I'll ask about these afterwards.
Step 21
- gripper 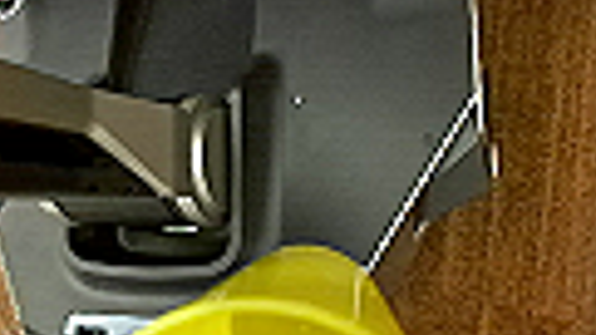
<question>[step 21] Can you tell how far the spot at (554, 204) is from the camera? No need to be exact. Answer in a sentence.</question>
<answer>The range from the camera to the spot at (554, 204) is 62 cm.</answer>
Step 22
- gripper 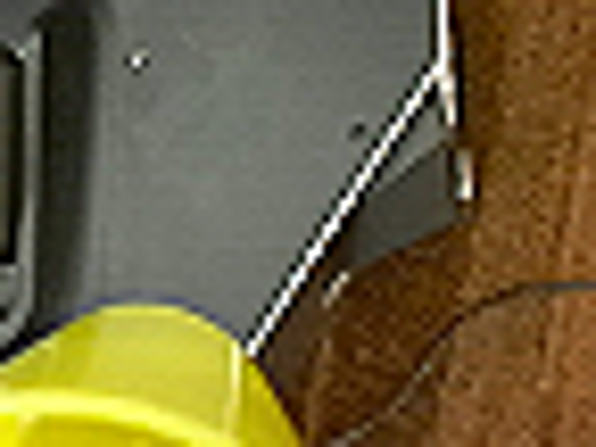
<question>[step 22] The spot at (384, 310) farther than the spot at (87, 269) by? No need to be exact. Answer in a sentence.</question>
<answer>The difference in camera distance, the spot at (384, 310) minus the spot at (87, 269), is 29 cm.</answer>
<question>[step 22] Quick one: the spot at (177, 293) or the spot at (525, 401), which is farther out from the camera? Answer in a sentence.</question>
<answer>Of the spot at (525, 401) and the spot at (177, 293), the one sitting further away is the spot at (525, 401).</answer>
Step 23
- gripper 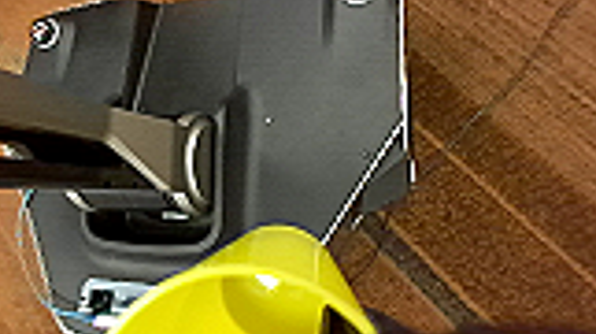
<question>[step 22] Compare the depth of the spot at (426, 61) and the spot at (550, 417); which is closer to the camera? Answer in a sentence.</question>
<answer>When the spot at (426, 61) and the spot at (550, 417) are compared by distance to the camera, the closer is the spot at (426, 61).</answer>
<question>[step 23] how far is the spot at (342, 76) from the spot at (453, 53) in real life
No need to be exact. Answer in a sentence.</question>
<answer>Measured in 3D, the distance from the spot at (453, 53) to the spot at (342, 76) is 37 cm.</answer>
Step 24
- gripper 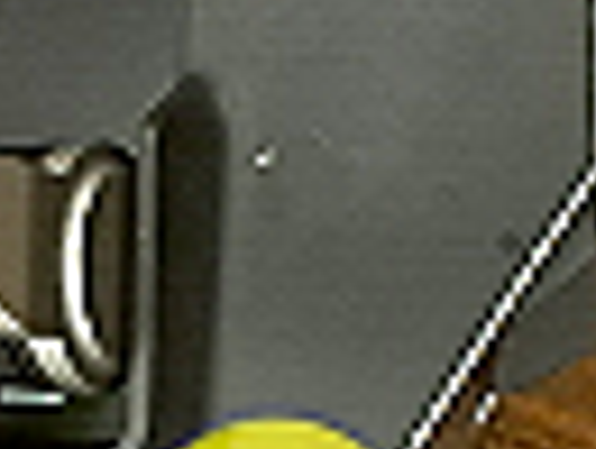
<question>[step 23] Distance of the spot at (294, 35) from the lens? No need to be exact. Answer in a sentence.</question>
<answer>The spot at (294, 35) lies at roughly 46 cm from the camera.</answer>
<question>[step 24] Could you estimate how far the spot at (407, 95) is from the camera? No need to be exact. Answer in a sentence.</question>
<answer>The spot at (407, 95) appears at a camera distance of 43 cm.</answer>
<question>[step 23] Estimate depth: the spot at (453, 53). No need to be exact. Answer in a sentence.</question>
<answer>The spot at (453, 53) has a depth from the camera of 67 cm.</answer>
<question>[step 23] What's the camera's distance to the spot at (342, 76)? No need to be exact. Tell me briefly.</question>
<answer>The depth of the spot at (342, 76) is 43 cm.</answer>
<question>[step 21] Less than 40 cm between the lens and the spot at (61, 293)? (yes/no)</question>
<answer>No</answer>
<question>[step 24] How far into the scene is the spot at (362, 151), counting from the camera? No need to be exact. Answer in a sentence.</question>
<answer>The spot at (362, 151) lies at roughly 43 cm from the camera.</answer>
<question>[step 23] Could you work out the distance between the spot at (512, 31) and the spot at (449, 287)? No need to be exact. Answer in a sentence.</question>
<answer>From the spot at (512, 31) to the spot at (449, 287) it is 51 cm.</answer>
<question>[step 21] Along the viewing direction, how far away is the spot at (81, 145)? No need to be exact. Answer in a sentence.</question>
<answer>From where the picture was taken, the spot at (81, 145) is about 33 cm away.</answer>
